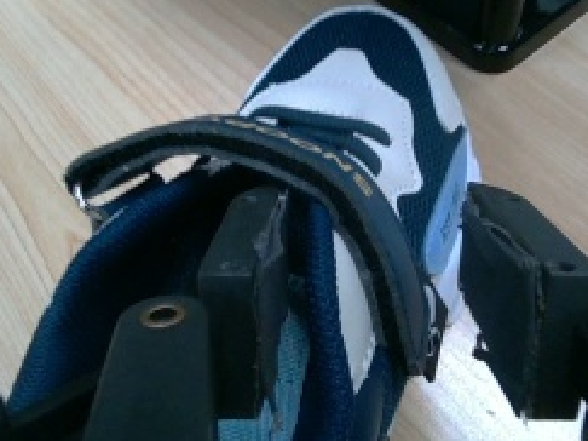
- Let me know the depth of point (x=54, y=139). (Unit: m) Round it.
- 0.25 m
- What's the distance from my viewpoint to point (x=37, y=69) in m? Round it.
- 0.27 m
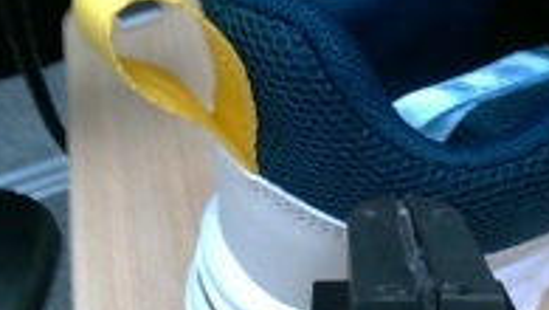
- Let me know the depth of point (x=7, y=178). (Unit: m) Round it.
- 1.22 m
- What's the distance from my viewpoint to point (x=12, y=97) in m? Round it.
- 1.40 m
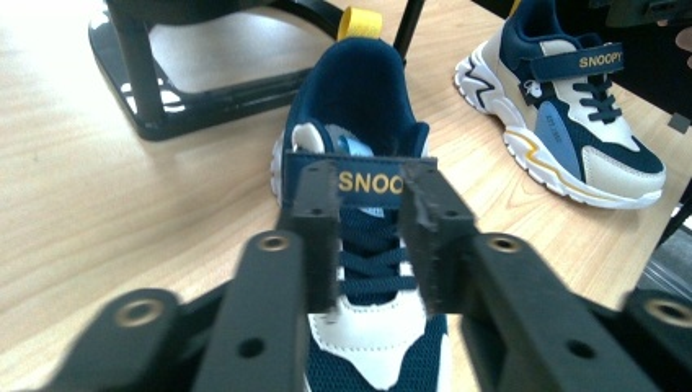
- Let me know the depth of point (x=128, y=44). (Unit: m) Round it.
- 0.20 m
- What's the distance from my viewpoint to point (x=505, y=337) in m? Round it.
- 0.06 m
